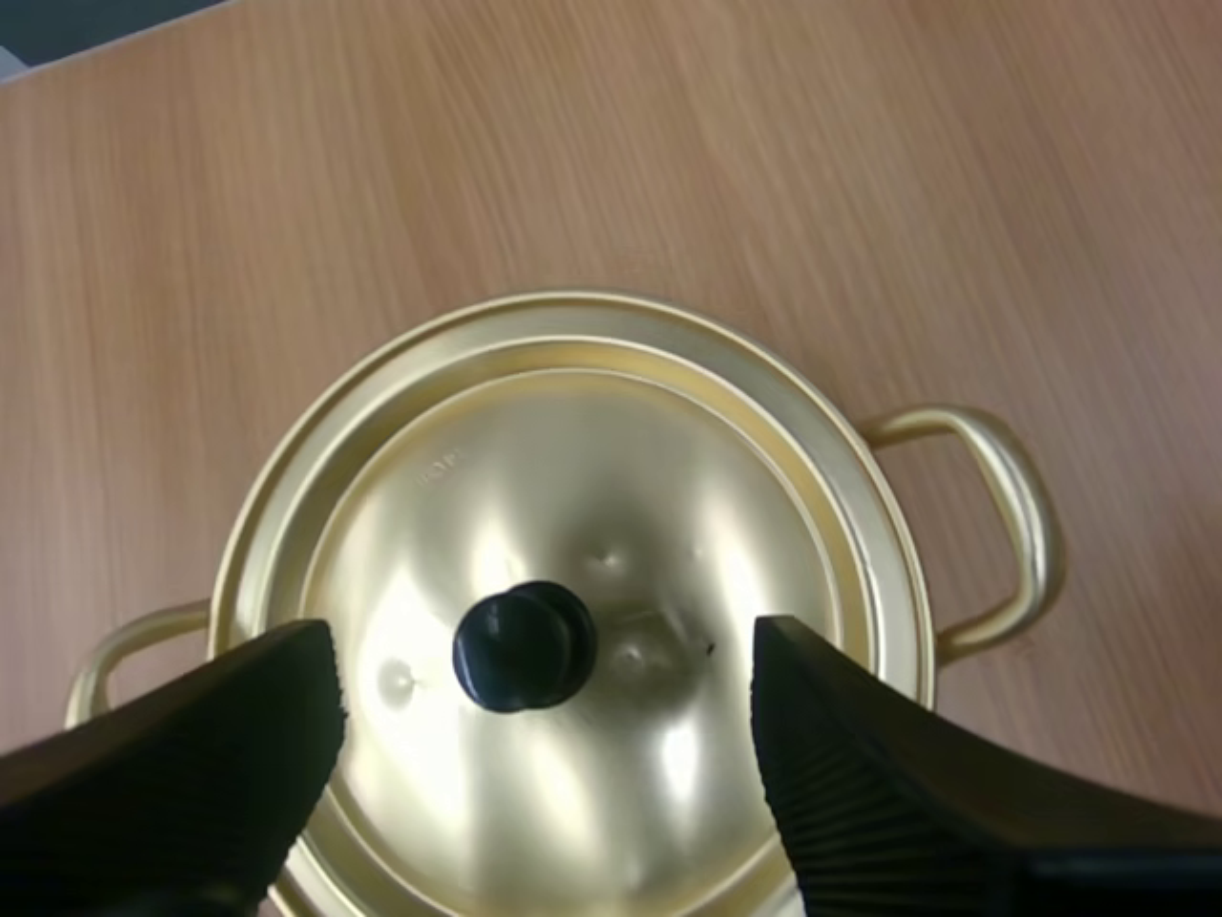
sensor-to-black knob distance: 143 mm
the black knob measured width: 30 mm
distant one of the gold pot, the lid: the lid
